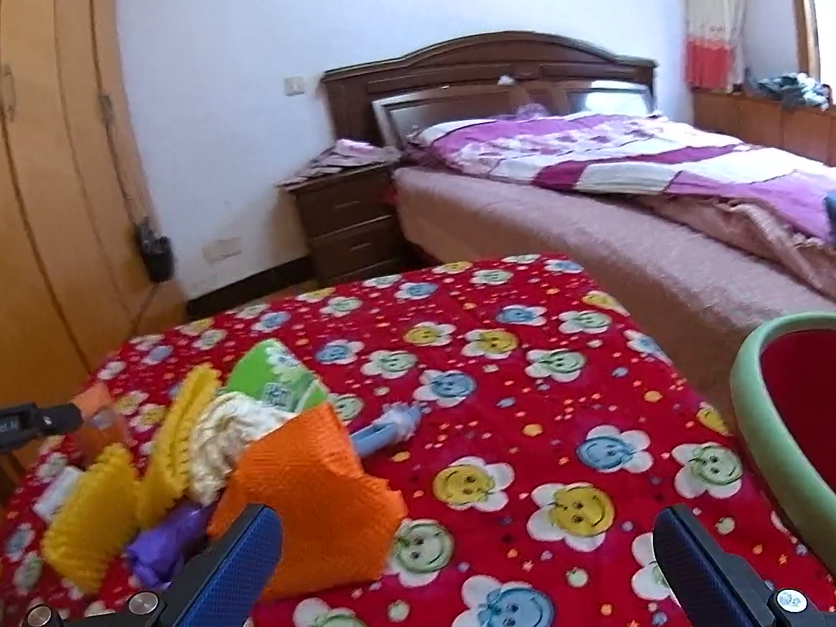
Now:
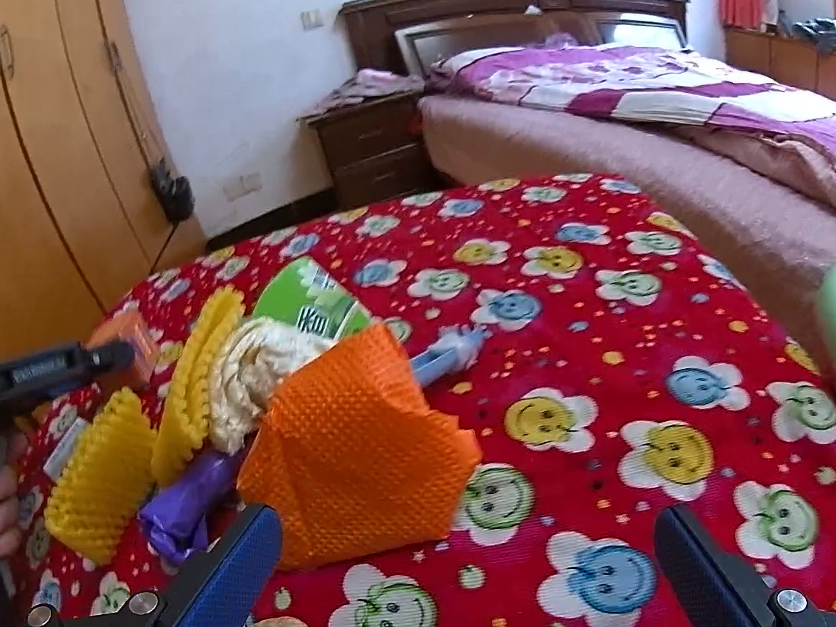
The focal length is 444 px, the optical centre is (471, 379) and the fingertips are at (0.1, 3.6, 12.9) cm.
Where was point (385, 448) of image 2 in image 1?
[328, 504]
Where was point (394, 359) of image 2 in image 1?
[334, 432]
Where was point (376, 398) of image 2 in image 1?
[319, 463]
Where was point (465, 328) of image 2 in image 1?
[405, 405]
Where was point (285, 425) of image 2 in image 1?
[250, 482]
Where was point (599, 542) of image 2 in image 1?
[506, 584]
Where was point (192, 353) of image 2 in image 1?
[176, 418]
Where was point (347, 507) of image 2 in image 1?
[298, 551]
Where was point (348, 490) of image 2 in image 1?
[299, 537]
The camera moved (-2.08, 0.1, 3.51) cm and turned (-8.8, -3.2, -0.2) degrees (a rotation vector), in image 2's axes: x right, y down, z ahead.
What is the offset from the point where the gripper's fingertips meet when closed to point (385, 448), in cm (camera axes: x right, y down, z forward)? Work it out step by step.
Same point in image 1: (328, 504)
Lens distortion: too large to triangulate
Estimated depth: about 13.7 cm
Right of the camera = (x - centre x) * depth / focal length = (385 - 471) * 13.7 / 444 = -2.7 cm
Down from the camera = (y - centre y) * depth / focal length = (448 - 379) * 13.7 / 444 = 2.1 cm
From the fingertips = (right, down, depth) - fingertips = (-2.7, 2.1, 13.7) - (0.1, 3.6, 12.9) = (-2.8, -1.5, 0.8) cm
Between the fingers? maybe
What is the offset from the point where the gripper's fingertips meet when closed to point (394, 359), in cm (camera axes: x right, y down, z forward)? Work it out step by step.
Same point in image 1: (334, 432)
Lens distortion: too large to triangulate
Estimated depth: about 14.4 cm
Right of the camera = (x - centre x) * depth / focal length = (394 - 471) * 14.4 / 444 = -2.5 cm
Down from the camera = (y - centre y) * depth / focal length = (359 - 379) * 14.4 / 444 = -0.6 cm
From the fingertips = (right, down, depth) - fingertips = (-2.5, -0.6, 14.4) - (0.1, 3.6, 12.9) = (-2.6, -4.2, 1.5) cm
Between the fingers? no
